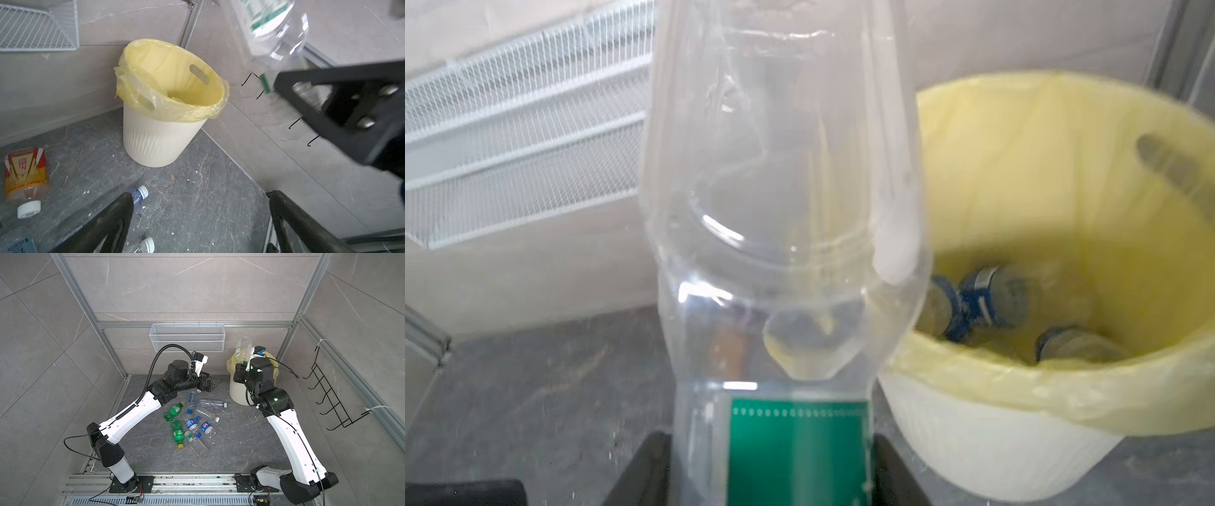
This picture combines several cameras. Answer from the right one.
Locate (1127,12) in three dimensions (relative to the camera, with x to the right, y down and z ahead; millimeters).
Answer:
(326, -236, 463)

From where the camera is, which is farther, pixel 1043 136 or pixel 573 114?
pixel 1043 136

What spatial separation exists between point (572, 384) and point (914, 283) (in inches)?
28.16

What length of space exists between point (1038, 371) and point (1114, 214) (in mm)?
241

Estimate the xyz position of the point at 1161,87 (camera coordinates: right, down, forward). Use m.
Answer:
(0.390, -0.177, 0.512)

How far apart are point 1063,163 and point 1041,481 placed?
259 millimetres

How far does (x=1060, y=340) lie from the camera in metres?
0.430

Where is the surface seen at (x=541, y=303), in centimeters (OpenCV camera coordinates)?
(-48.4, 8.3, 74.5)

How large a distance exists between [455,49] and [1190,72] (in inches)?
31.22

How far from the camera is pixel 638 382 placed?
634 millimetres

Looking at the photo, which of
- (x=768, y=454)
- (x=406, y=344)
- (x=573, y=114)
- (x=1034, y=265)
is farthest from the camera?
(x=406, y=344)

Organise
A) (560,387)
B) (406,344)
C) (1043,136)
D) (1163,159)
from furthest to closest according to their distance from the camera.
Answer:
(406,344) > (560,387) > (1043,136) > (1163,159)

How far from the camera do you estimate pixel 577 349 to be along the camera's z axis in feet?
2.288

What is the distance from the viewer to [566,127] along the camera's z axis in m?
0.374

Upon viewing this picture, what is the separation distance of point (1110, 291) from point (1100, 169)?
0.111 meters

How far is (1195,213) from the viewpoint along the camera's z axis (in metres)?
0.329

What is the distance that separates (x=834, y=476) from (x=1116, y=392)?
20.8 cm

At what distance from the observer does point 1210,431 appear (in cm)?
47.3

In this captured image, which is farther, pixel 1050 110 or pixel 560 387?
pixel 560 387

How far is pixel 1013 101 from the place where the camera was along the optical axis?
39.3 centimetres

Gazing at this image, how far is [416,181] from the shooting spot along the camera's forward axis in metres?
0.391

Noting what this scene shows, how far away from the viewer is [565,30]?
38.4 cm

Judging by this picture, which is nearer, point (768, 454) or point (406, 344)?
point (768, 454)
